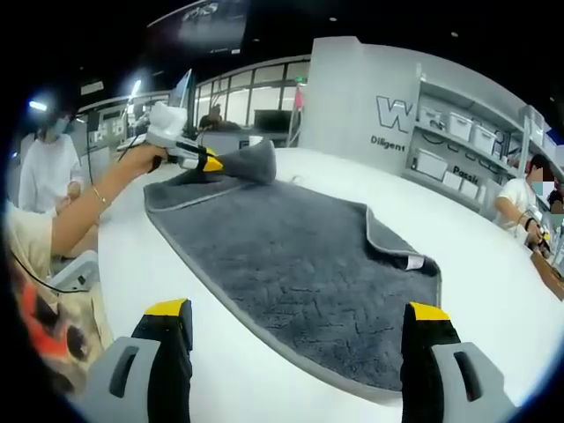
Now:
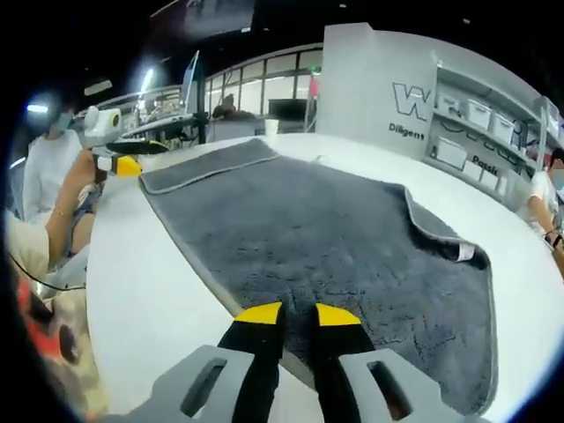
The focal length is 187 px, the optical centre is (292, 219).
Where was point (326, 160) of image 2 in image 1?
[301, 181]
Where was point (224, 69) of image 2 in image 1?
[213, 77]
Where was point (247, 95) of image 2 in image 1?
[233, 104]
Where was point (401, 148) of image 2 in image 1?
[381, 161]
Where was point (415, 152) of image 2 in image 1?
[395, 165]
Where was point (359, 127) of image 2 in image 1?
[341, 139]
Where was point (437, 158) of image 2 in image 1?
[417, 169]
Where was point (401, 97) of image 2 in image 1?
[384, 110]
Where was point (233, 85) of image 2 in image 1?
[220, 93]
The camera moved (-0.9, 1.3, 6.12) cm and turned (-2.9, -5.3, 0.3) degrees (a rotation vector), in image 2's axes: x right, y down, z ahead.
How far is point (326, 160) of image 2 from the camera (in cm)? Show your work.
Match in image 1: (301, 181)
Lens distortion: small
Corrected for the turn = (301, 181) rotated by (2.9, 5.3, -0.3) degrees = (318, 171)
Parallax in y = 171 - 160 = 11 px
Pixels from centre = 171 - 219 = -48 px
Depth = (focal length * move down - pixels from centre * move ahead) / parallax = (187 * 1.3 - (-48) * 6.12) / 11 = (243.1 - (-293.76)) / 11 = 536.86 / 11 = 48.8 cm
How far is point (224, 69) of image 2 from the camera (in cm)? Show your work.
Match in image 1: (213, 77)
Lens distortion: too large to triangulate
Depth by eye: about 395.7 cm
